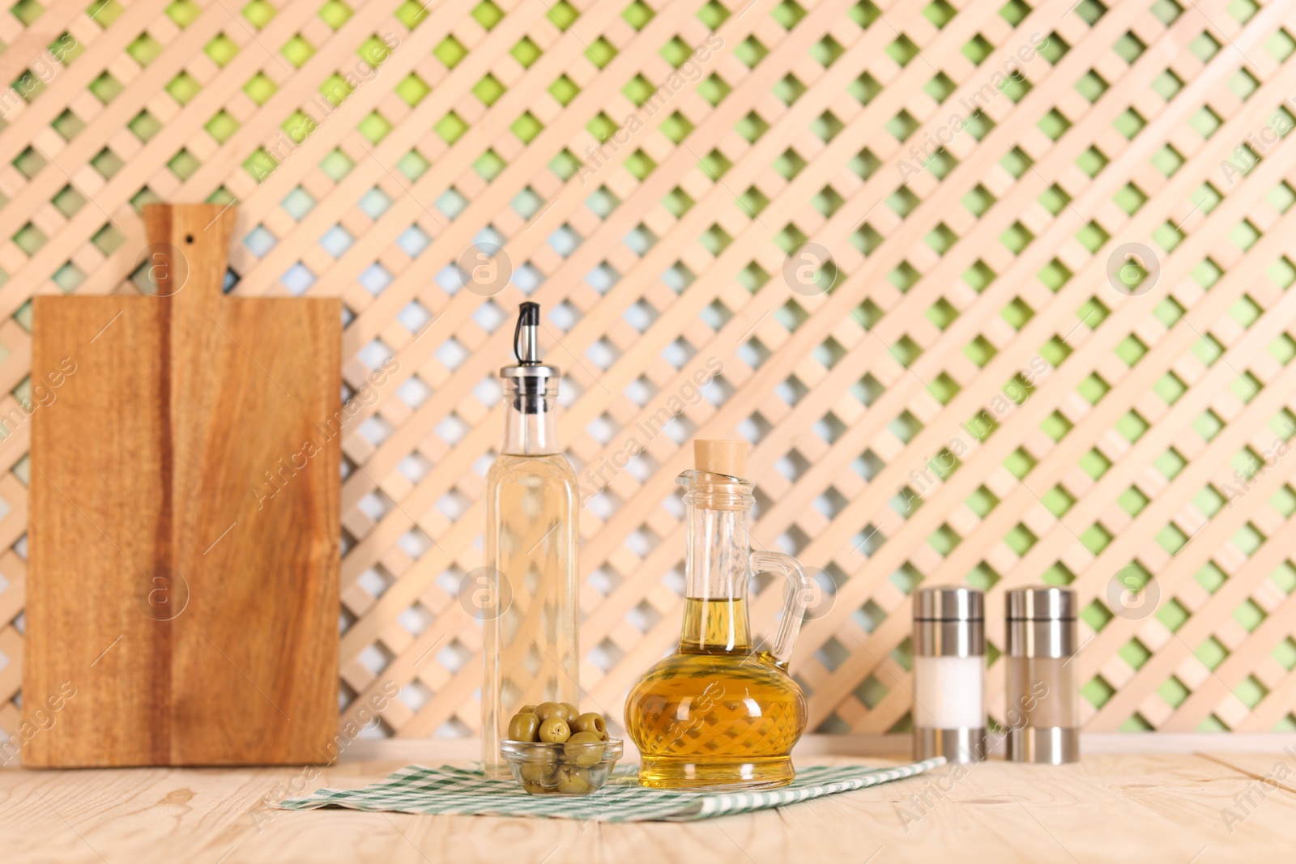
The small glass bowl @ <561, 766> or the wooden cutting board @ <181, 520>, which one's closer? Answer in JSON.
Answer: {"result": "small glass bowl"}
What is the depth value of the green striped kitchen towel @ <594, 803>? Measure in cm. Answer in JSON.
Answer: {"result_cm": 105.0}
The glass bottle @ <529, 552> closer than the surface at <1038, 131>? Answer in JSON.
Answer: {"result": true}
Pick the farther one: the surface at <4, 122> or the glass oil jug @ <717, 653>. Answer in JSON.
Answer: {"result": "surface at <4, 122>"}
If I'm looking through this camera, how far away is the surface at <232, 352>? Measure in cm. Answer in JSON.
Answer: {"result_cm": 129.1}
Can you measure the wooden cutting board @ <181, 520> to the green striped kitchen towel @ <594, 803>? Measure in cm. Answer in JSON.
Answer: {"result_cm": 40.4}
